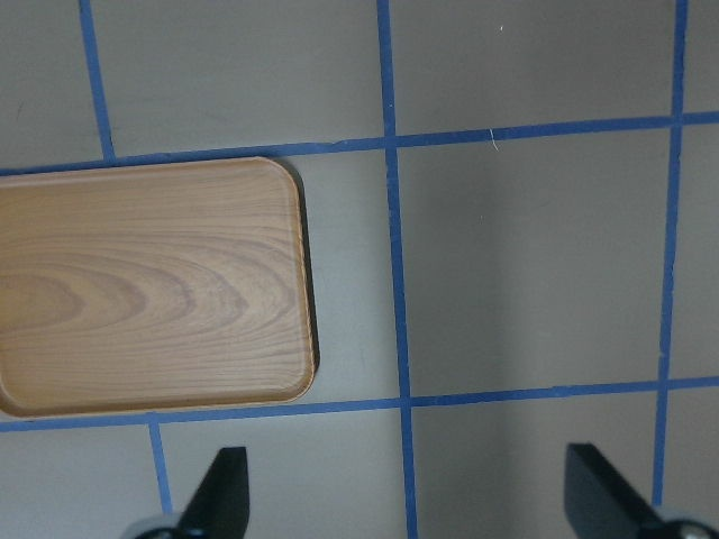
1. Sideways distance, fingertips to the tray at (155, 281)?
Left: 19.9 cm.
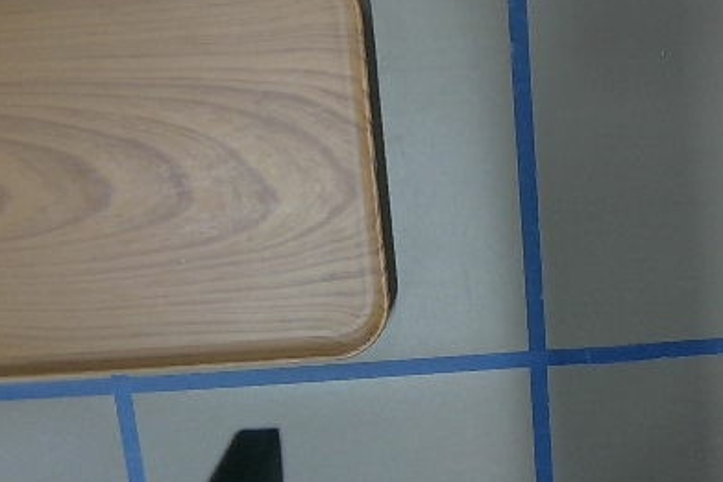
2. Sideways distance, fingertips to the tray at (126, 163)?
Left: 20.2 cm.
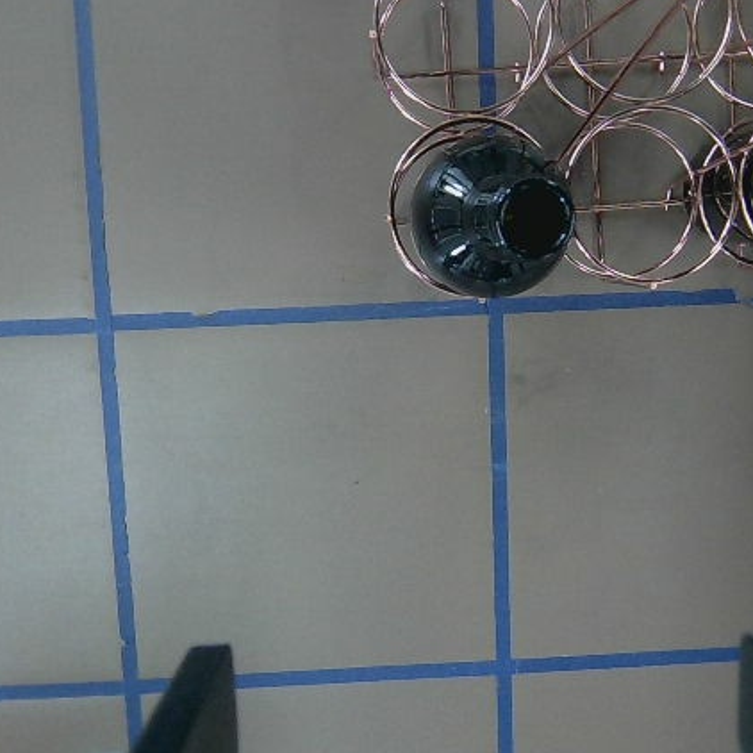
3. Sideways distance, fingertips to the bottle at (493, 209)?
Right: 1.1 cm.
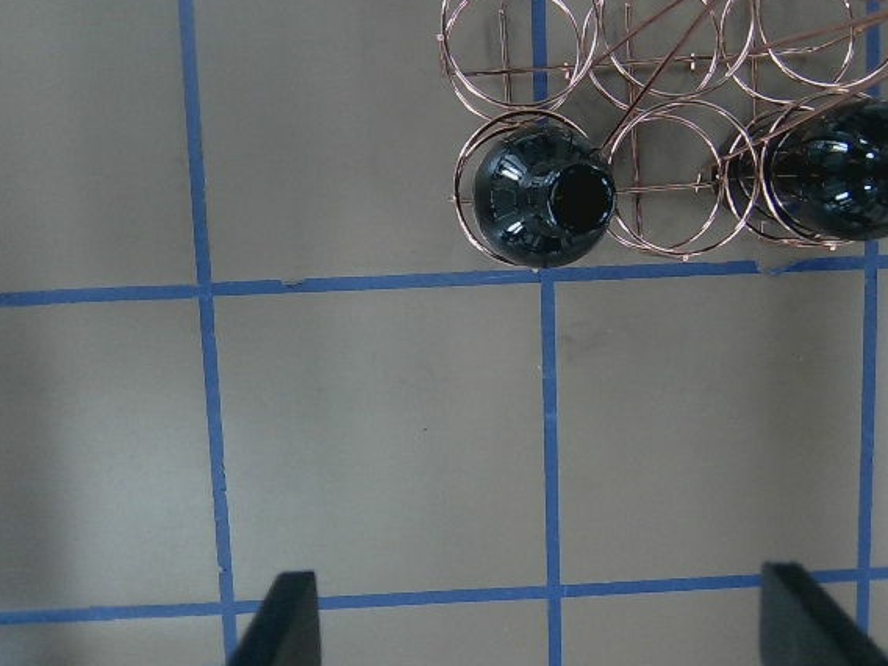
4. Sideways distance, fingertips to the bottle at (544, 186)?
Right: 1.2 cm.
